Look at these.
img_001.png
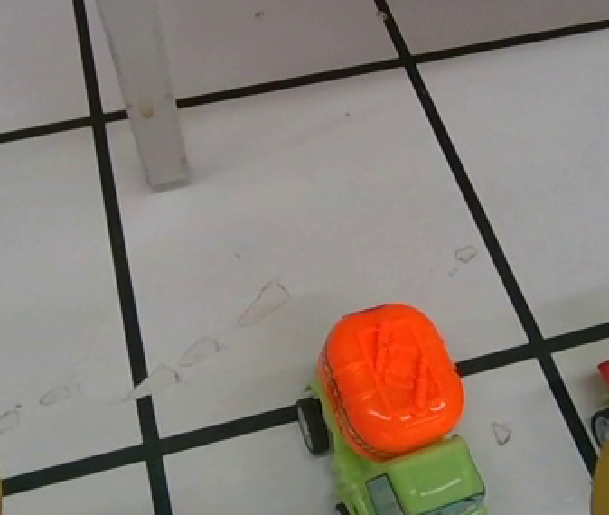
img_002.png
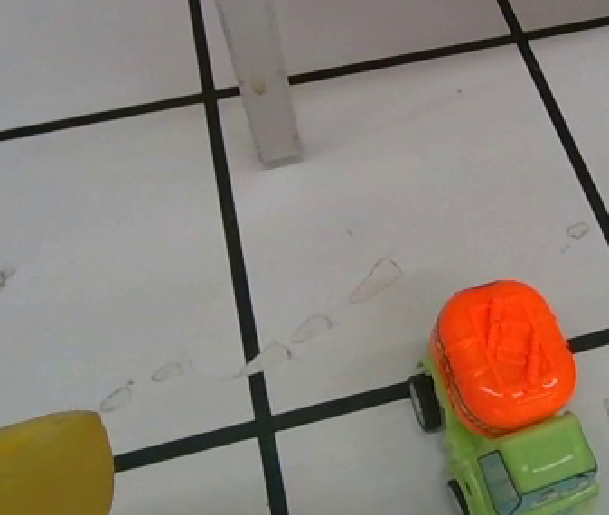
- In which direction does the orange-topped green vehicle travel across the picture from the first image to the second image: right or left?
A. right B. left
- A.
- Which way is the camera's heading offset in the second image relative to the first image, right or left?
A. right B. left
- B.
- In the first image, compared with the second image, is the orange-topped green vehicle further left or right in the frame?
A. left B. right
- A.
